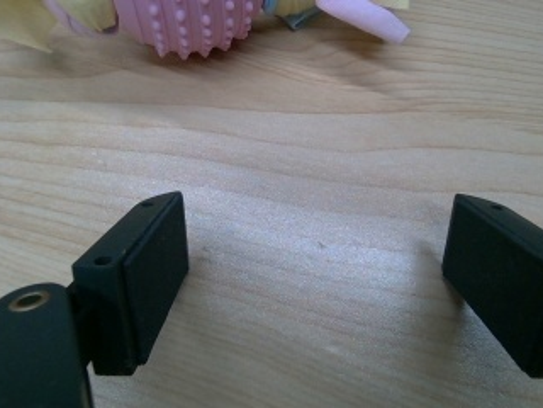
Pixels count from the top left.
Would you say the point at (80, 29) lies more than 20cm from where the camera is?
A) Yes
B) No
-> B
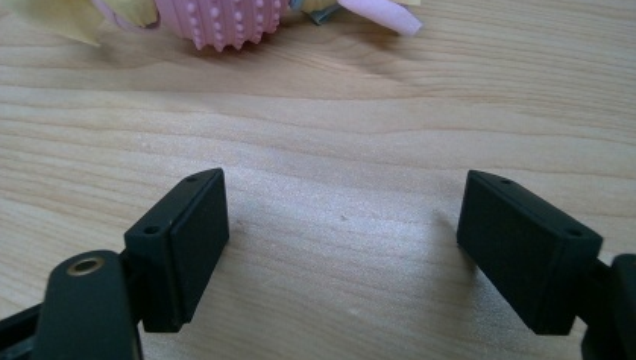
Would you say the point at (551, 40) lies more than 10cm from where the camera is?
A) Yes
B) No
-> A
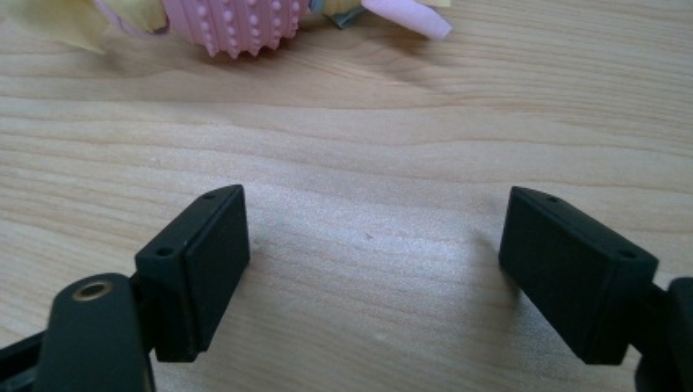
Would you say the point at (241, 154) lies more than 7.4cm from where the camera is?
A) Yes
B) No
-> A
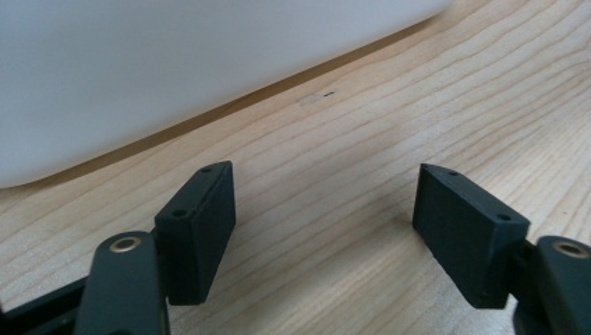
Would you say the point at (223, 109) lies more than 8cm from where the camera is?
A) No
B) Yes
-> B
